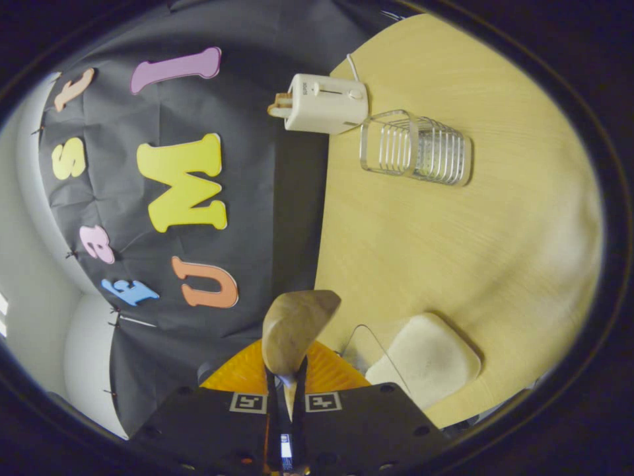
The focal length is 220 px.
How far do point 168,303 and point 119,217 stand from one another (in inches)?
21.33

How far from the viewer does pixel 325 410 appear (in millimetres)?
55

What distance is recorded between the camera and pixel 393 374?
28.2cm

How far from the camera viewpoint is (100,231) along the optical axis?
55.5cm

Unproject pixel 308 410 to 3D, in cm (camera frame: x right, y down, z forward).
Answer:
(0.1, 6.9, 5.4)

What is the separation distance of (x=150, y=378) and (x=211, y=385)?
3.903 ft

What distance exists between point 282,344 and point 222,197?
2.155 ft

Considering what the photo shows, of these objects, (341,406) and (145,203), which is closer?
(341,406)

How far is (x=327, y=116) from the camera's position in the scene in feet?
1.291

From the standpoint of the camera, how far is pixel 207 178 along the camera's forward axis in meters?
0.597

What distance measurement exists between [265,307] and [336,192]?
0.675 m

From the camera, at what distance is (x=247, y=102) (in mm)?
499

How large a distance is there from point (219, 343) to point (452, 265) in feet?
3.745

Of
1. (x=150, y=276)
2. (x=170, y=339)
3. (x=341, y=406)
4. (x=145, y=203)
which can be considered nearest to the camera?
(x=341, y=406)

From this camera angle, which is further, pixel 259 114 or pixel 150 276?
pixel 150 276

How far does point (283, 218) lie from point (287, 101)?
1.432ft

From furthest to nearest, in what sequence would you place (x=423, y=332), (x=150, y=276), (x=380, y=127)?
1. (x=150, y=276)
2. (x=380, y=127)
3. (x=423, y=332)

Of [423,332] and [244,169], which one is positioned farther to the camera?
[244,169]

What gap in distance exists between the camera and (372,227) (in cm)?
48.8

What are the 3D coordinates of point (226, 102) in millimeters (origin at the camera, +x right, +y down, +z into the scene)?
(-231, -454, 478)

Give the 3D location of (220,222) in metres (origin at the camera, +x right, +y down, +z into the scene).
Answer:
(-0.323, -0.066, 0.692)

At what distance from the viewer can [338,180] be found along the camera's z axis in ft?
2.083

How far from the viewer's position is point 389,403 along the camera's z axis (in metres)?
0.057
